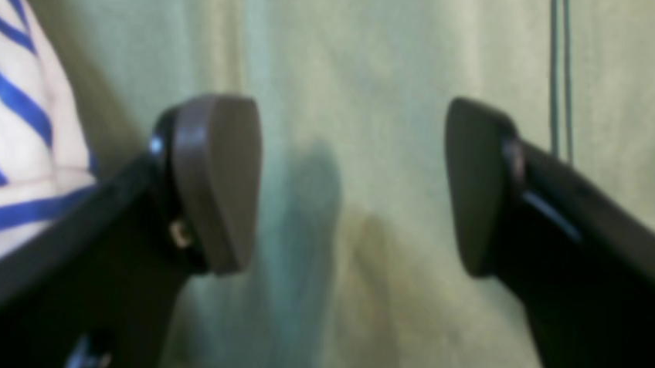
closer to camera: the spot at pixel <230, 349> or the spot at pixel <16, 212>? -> the spot at pixel <16, 212>
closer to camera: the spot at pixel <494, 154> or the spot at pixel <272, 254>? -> the spot at pixel <494, 154>
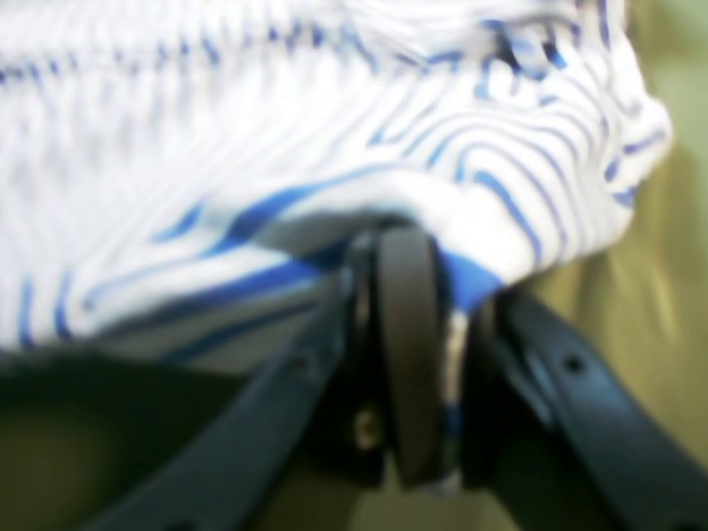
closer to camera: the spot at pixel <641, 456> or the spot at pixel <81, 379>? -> the spot at pixel <641, 456>
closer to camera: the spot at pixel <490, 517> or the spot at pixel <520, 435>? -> the spot at pixel <520, 435>
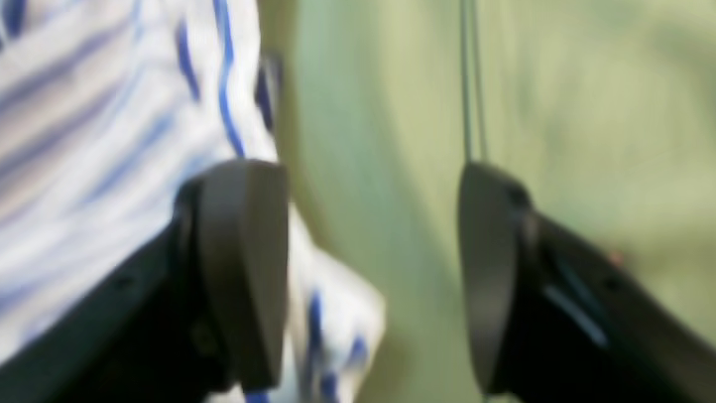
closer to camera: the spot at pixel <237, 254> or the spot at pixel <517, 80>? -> the spot at pixel <237, 254>
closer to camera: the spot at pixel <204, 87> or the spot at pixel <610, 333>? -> the spot at pixel <610, 333>
